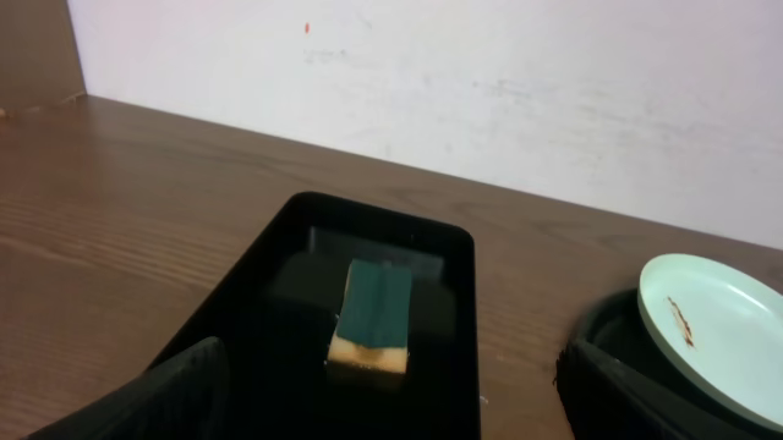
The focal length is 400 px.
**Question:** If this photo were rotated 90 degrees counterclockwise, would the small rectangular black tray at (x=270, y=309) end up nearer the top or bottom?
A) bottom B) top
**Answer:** A

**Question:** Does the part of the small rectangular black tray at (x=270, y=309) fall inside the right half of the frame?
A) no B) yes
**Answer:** A

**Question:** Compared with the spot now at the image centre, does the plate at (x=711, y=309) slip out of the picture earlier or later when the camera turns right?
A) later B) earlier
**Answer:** A

